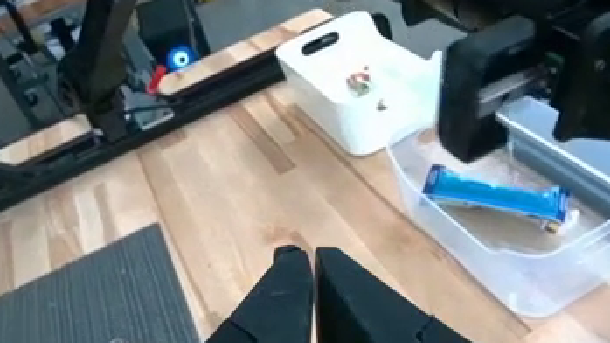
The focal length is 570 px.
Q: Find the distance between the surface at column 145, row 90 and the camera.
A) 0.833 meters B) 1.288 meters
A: A
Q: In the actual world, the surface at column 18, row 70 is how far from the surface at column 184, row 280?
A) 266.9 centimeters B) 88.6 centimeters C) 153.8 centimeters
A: A
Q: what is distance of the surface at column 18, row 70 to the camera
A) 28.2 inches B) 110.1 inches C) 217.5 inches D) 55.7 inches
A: B
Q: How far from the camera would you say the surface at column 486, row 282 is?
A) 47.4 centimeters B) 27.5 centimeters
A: A
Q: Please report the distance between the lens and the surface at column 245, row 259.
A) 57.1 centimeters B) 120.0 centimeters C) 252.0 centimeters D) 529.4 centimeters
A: A
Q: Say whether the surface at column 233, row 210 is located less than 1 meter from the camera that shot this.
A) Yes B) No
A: A
